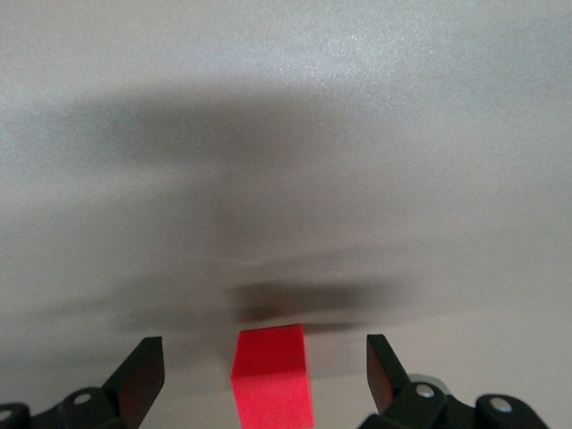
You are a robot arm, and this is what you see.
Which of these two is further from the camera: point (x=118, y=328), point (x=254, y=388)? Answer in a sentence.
Between point (x=118, y=328) and point (x=254, y=388), the object deeper in the scene is point (x=118, y=328).
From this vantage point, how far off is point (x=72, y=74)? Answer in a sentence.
The camera's distance to point (x=72, y=74) comes out to 14.4 cm.
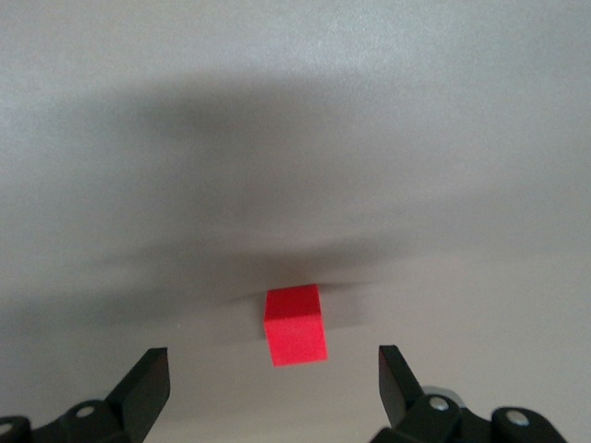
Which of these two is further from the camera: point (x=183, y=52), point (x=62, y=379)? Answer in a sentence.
Between point (x=183, y=52) and point (x=62, y=379), the object deeper in the scene is point (x=62, y=379).
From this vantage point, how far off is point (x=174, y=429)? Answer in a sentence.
The camera's distance to point (x=174, y=429) comes out to 28.9 cm.
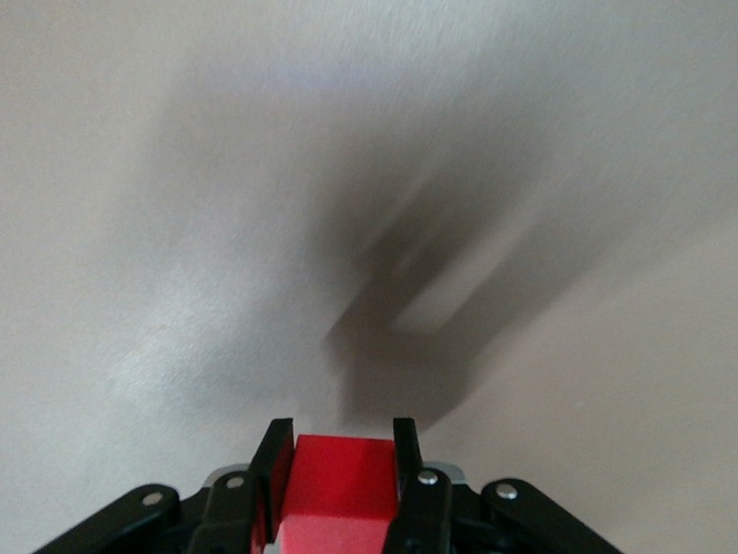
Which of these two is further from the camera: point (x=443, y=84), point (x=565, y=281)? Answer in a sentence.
Between point (x=443, y=84) and point (x=565, y=281), the object deeper in the scene is point (x=565, y=281).
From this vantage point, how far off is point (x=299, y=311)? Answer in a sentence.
The camera's distance to point (x=299, y=311) comes out to 16.9 cm.
